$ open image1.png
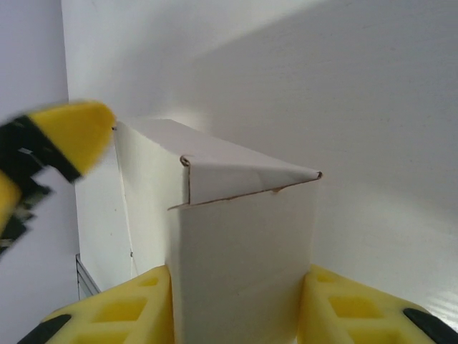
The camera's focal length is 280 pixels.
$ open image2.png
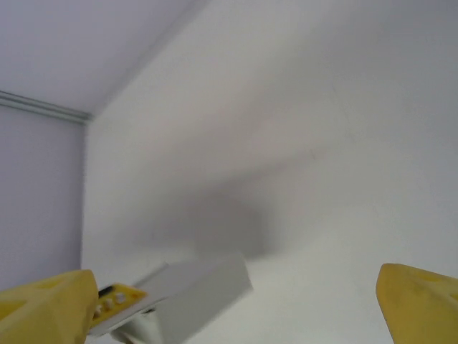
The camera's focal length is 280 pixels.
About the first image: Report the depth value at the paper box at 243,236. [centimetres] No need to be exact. The paper box at 243,236 appears at a camera distance of 7 cm.
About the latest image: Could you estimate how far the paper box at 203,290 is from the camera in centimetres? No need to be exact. The distance from the camera to the paper box at 203,290 is 23 cm.
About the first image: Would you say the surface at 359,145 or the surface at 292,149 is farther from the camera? Of the surface at 359,145 and the surface at 292,149, the more remote from the camera is the surface at 292,149.
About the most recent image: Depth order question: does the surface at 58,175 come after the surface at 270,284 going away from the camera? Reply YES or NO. YES
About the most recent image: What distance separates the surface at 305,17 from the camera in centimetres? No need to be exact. The z-distance from the camera to the surface at 305,17 is 32 cm.
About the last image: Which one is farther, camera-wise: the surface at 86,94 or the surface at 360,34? Of the surface at 86,94 and the surface at 360,34, the more distant from the viewpoint is the surface at 86,94.
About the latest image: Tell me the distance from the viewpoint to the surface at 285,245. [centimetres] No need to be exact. The distance between the lens and the surface at 285,245 is 30 cm.
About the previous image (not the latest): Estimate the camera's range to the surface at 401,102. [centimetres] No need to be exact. The picture puts the surface at 401,102 at a depth of 11 cm.
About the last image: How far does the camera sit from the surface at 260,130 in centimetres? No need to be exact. The surface at 260,130 has a depth from the camera of 35 cm.
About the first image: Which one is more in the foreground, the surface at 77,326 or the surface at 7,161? Of the surface at 77,326 and the surface at 7,161, the lower depth value goes to the surface at 77,326.
